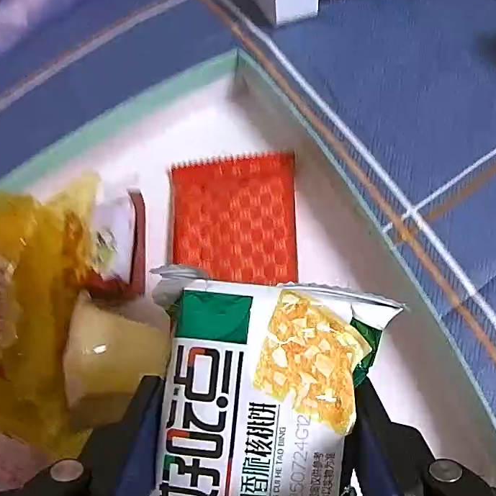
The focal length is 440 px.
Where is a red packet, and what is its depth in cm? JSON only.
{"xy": [232, 209], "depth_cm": 19.8}
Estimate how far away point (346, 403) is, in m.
0.099
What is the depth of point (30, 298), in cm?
14.7
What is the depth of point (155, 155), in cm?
22.6
